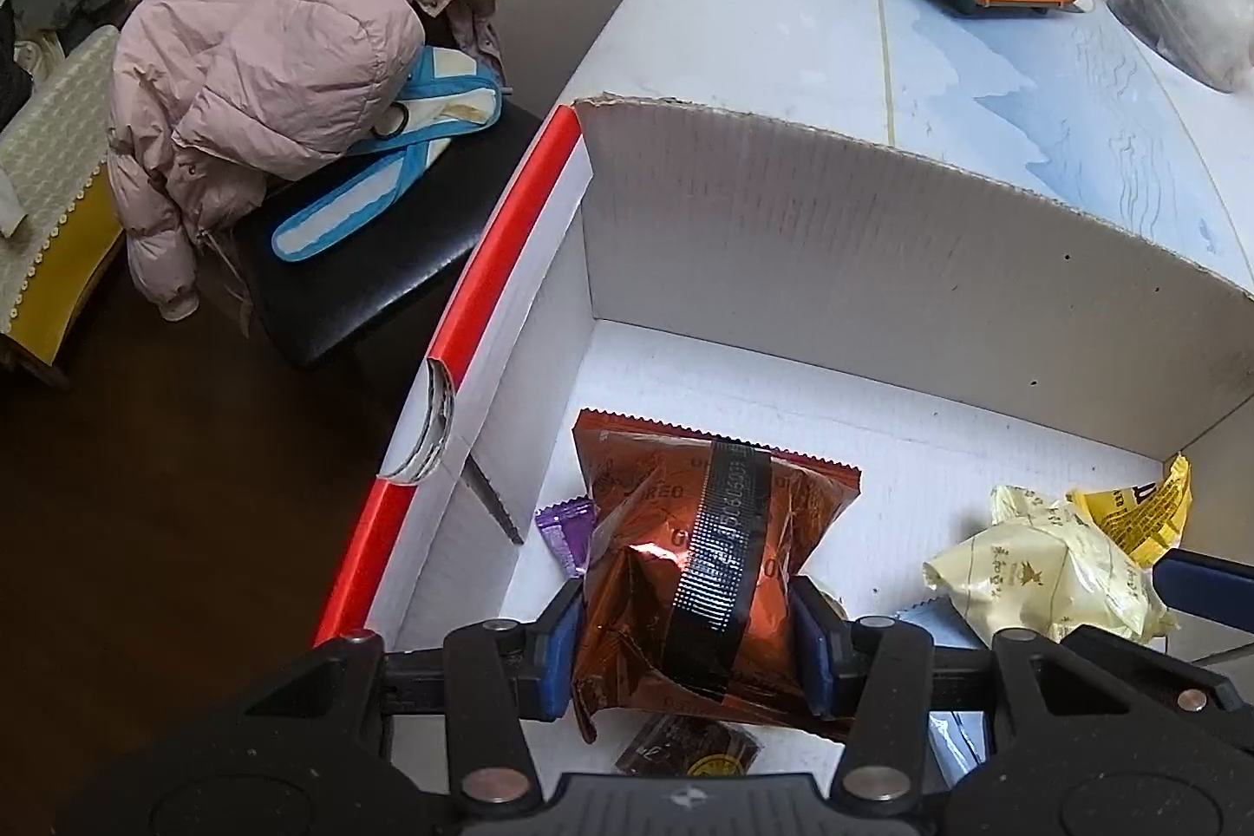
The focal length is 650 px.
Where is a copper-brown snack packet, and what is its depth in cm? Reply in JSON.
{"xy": [705, 524], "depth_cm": 13.1}
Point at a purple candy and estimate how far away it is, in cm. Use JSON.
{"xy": [565, 524], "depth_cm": 22.0}
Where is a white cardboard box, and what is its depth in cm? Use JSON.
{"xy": [946, 331], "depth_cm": 22.0}
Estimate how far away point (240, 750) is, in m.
0.056
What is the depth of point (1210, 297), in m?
0.163
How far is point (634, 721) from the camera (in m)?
0.190
